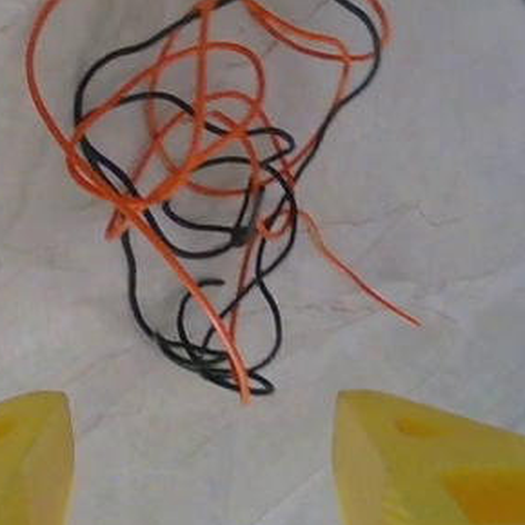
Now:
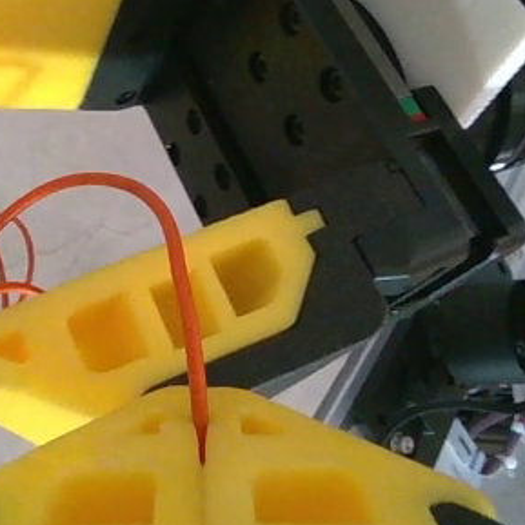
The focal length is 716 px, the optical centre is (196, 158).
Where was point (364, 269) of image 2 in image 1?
moved
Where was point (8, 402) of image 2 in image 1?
moved
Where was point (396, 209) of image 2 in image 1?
moved
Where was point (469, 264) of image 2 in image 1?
moved
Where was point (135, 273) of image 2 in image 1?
moved
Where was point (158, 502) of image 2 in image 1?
on the gripper
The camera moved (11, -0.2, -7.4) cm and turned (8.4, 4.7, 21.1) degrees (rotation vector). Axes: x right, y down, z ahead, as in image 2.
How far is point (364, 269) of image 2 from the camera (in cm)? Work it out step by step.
Same point in image 1: it moved, so can't triangulate
Estimated depth ≈ 11.0 cm
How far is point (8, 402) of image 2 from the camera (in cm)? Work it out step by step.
Same point in image 1: it moved, so can't triangulate
Estimated depth ≈ 10.4 cm
